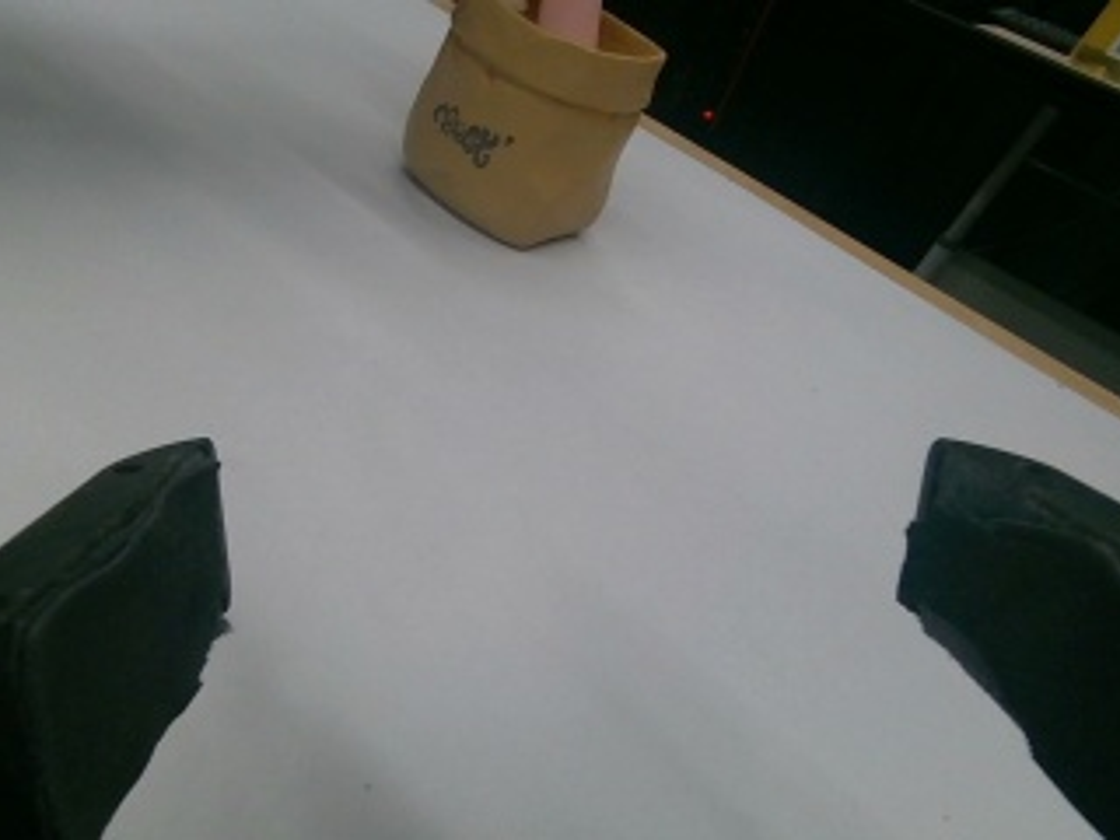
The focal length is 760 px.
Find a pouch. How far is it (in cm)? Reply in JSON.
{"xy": [533, 120], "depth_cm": 26.3}
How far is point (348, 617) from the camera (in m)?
0.153
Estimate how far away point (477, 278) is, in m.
0.269
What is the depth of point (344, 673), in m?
0.144
